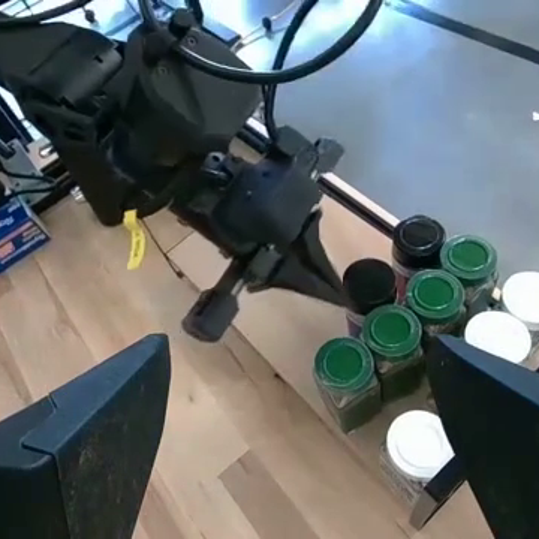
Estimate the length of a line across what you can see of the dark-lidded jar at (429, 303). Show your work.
Actual size ≈ 4.1 cm
Edges: (407, 303), (463, 303)
Apparent size = 463 - 407 = 56 px
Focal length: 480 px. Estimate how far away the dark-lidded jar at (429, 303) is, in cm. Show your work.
Distance = focal length * actual size / apparent size = 480 * 4.1 / 56 = 35.1 cm
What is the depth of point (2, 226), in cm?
68.6
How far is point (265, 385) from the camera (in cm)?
53.4
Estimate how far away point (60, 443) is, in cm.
6.0
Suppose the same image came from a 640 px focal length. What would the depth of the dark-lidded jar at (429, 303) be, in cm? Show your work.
Distance = focal length * actual size / apparent size = 640 * 4.1 / 56 = 46.9 cm
